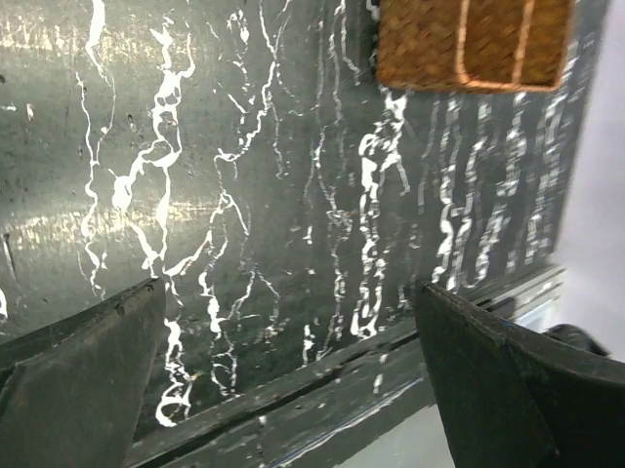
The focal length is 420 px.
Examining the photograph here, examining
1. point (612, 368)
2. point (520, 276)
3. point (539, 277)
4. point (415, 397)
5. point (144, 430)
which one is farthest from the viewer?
point (539, 277)

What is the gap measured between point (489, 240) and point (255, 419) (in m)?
0.400

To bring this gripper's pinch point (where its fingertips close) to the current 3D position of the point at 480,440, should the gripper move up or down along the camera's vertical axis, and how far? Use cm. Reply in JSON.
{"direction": "down", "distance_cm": 2.9}

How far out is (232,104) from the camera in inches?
11.22

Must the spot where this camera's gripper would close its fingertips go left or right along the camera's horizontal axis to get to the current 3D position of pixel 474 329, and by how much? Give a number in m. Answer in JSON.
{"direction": "right", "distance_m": 0.047}

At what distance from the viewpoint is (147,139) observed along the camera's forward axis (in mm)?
253

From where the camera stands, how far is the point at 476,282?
601mm

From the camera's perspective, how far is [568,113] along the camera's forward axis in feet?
2.178

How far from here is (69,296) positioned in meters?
0.245

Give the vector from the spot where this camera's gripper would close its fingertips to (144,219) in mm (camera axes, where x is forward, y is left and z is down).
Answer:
(114, 98, -28)

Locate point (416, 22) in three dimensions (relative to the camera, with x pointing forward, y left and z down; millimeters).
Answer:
(323, -79, -160)

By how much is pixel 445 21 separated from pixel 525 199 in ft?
1.354

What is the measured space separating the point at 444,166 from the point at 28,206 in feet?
1.301

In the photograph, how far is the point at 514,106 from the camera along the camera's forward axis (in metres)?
0.542

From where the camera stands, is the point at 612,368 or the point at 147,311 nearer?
the point at 612,368

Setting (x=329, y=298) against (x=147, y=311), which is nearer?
(x=147, y=311)

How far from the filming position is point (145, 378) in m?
0.129

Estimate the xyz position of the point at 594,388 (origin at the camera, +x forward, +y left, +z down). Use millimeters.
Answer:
(62, -41, 23)

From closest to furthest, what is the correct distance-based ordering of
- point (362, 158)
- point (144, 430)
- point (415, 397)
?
point (144, 430), point (362, 158), point (415, 397)

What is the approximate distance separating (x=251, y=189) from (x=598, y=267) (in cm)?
72.3

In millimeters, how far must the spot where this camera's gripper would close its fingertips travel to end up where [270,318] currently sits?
217

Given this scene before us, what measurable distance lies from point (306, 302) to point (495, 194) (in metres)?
0.334

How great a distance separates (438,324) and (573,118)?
2.300 ft

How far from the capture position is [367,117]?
374 millimetres

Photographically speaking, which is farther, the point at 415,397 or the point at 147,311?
the point at 415,397

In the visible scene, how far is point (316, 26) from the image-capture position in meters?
0.314

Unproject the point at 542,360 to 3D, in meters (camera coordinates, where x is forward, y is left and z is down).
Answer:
(0.078, -0.042, 0.023)
